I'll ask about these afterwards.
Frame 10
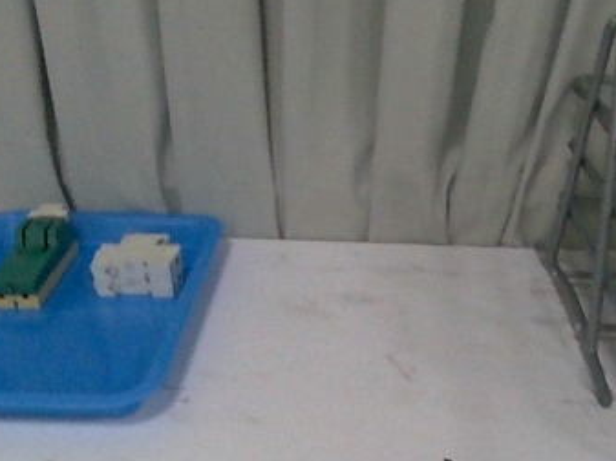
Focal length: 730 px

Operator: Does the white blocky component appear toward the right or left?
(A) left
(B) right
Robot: A
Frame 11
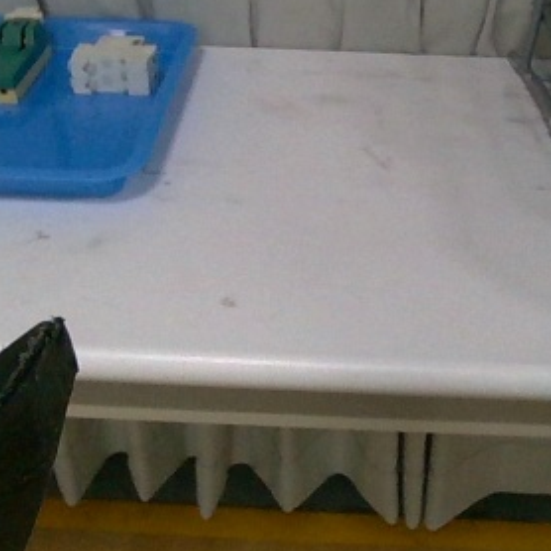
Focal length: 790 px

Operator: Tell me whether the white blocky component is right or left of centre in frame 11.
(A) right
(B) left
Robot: B
